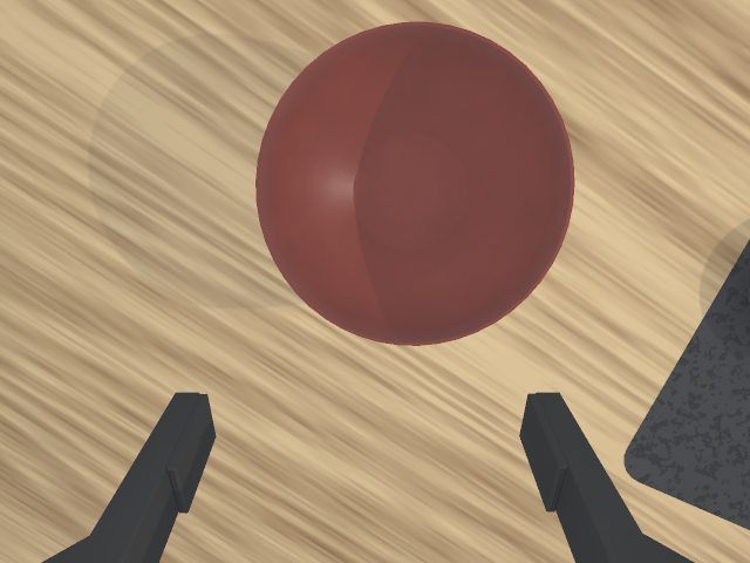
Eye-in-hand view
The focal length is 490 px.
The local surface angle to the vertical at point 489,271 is 37°.
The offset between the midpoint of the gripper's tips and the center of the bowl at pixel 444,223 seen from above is 52 millimetres.
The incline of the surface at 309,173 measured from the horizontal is 49°.
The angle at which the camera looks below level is 79°.
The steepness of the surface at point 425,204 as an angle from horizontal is 0°.
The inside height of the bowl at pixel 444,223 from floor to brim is 59 millimetres.
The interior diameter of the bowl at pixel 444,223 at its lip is 148 millimetres.
